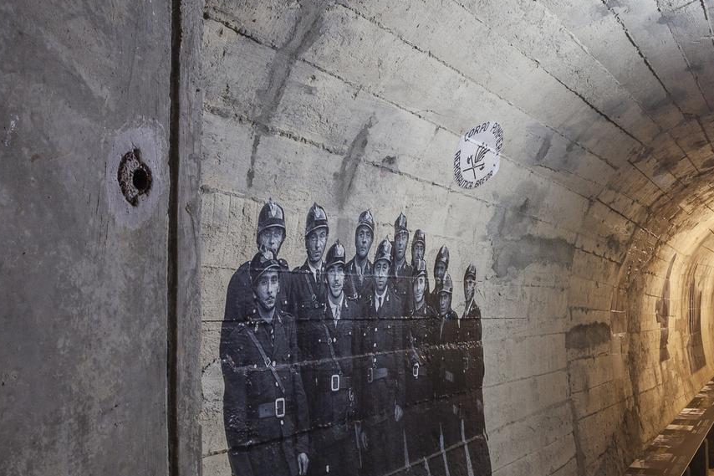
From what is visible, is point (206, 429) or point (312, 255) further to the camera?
point (312, 255)

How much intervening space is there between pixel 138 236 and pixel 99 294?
4.5 inches

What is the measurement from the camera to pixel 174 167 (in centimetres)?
137

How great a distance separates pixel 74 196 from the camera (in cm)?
122

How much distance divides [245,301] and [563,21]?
2201 mm

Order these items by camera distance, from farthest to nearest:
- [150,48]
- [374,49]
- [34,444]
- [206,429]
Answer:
[374,49]
[206,429]
[150,48]
[34,444]

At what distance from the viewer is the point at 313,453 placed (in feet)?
11.4

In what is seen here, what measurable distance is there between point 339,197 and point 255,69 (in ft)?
2.67

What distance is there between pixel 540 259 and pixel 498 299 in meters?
0.90

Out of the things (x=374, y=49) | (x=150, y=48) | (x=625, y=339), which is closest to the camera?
(x=150, y=48)

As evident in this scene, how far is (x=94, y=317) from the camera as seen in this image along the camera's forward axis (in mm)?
1224

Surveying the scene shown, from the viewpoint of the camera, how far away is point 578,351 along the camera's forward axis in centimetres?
726

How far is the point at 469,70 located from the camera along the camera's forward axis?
13.2ft

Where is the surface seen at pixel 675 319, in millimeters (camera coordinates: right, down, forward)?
(5523, 1389, 12798)

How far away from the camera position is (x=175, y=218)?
1359 mm

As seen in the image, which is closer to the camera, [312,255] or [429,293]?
[312,255]

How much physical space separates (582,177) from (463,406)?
7.80ft

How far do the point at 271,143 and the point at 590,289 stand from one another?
5.26 meters

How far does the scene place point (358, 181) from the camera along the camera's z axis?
383 cm

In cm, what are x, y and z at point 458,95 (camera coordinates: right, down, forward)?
(54, -73, 412)

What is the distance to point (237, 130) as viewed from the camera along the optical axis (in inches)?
124

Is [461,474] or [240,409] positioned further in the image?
[461,474]

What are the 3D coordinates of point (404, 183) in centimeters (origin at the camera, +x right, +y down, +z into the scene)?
(27, -28, 416)
